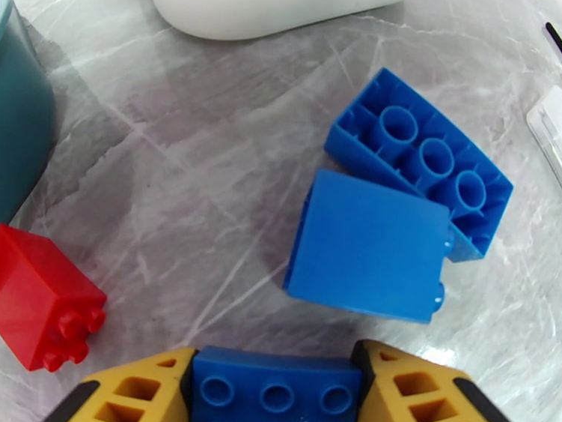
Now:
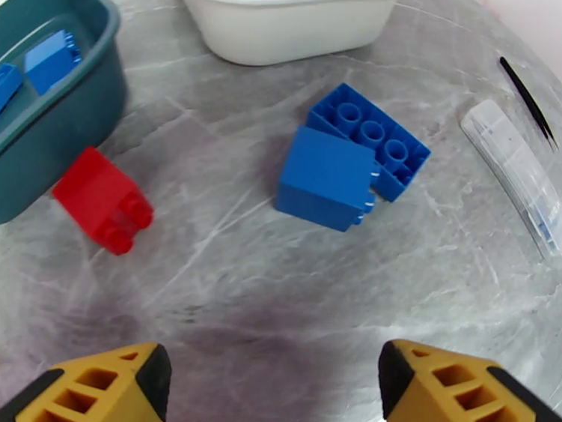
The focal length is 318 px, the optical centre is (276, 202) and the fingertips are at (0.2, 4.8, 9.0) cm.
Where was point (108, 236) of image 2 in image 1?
[50, 362]
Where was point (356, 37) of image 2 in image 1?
out of view
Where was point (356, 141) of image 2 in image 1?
[409, 175]
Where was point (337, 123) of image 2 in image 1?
[378, 143]
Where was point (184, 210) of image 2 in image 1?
[147, 296]
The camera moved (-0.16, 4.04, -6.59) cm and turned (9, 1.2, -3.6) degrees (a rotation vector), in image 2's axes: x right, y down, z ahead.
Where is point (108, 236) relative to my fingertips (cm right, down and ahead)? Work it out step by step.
Match in image 1: (50, 362)
Lens distortion: too large to triangulate
Depth by eye ≈ 12.4 cm
Right of the camera ≈ -7.4 cm
Down from the camera ≈ 1.5 cm
From the fingertips = (right, down, depth) - fingertips = (-7.4, 1.5, 12.4) - (0.2, 4.8, 9.0) = (-7.6, -3.3, 3.4) cm
Would the fingertips close on that exact spot? no
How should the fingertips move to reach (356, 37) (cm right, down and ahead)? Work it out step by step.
Match in image 1: out of view, so can't triangulate
Depth by eye ≈ 19.0 cm
Right of the camera ≈ 5.6 cm
Down from the camera ≈ -11.4 cm
From the fingertips = (right, down, depth) - fingertips = (5.6, -11.4, 19.0) - (0.2, 4.8, 9.0) = (5.4, -16.2, 10.0) cm
Would the fingertips close on that exact spot? no
